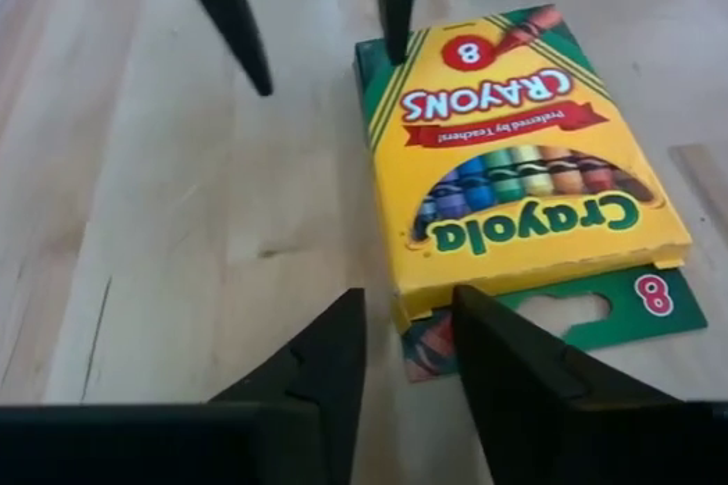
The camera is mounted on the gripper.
How wide does the yellow-and-green crayon box measure in cm? Round it.
approx. 6 centimeters
